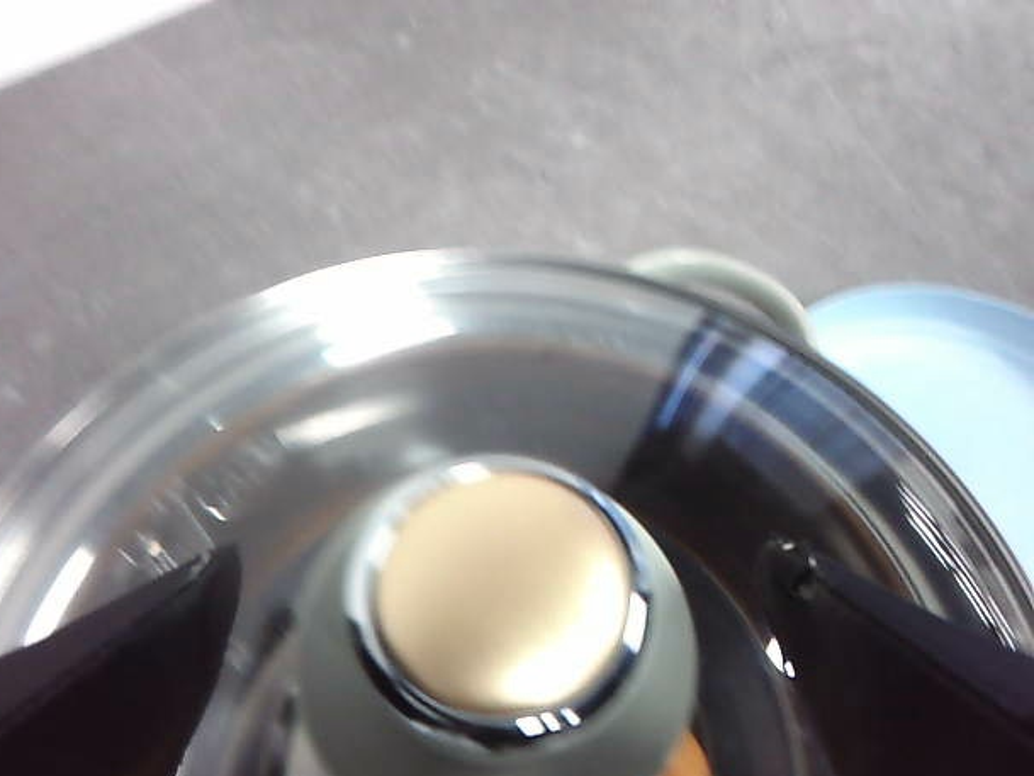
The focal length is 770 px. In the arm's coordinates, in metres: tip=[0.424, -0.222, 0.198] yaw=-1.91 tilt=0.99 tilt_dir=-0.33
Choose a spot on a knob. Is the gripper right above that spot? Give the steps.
Knob: at (500, 595)
Spot straight below the gripper: (502, 564)
Error right in the picture ≈ 0.000 m
Error up in the picture ≈ -0.010 m
Picture right, in the arm's axes = (cos(yaw), sin(yaw)) = (cos(-1.91), sin(-1.91)) = (-0.333, -0.943)
Picture up, in the arm's axes = (-sin(yaw), cos(yaw)) = (0.943, -0.333)
Move = error right * picture right + error up * picture up = 0.000 * (-0.333, -0.943) + (-0.010) * (0.943, -0.333) = (-0.009, 0.003) m
Goal = tip + move = (0.424, -0.222) + (-0.009, 0.003) = (0.415, -0.219) m
Distance to move = sqrt((-0.009)^2 + 0.003^2) = 0.009 m
Lined up (within 0.02 m)? 0.009 < 0.02, so yes
